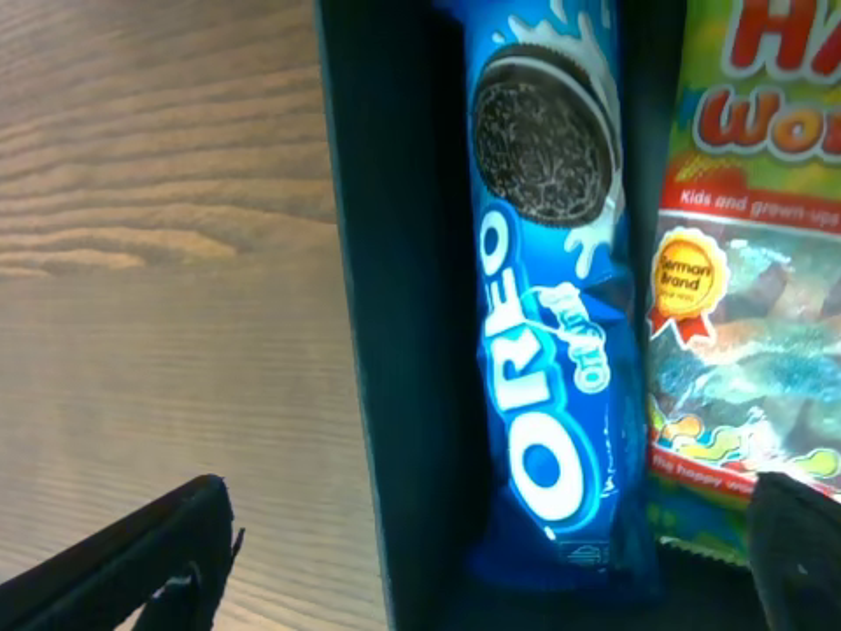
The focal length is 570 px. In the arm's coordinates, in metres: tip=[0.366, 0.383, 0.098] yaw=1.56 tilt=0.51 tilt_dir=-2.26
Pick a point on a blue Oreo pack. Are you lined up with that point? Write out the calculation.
Blue Oreo pack: at (551, 316)
Where the gripper would land: (577, 418)
Offset right in the image ≈ -0.007 m
Offset up in the image ≈ 0.028 m
Image right, in the arm's axes = (cos(yaw), sin(yaw)) = (cos(1.56), sin(1.56)) = (0.011, 1.000)
Image up, in the arm's axes = (-sin(yaw), cos(yaw)) = (-1.000, 0.011)
Move = offset right * image right + offset up * image up = -0.007 * (0.011, 1.000) + 0.028 * (-1.000, 0.011) = (-0.028, -0.007) m
Target = tip + move = (0.366, 0.383) + (-0.028, -0.007) = (0.338, 0.376) m
Distance to move = sqrt((-0.028)^2 + (-0.007)^2) = 0.029 m
Lined up (within 0.02 m)? 0.029 >= 0.02, so no
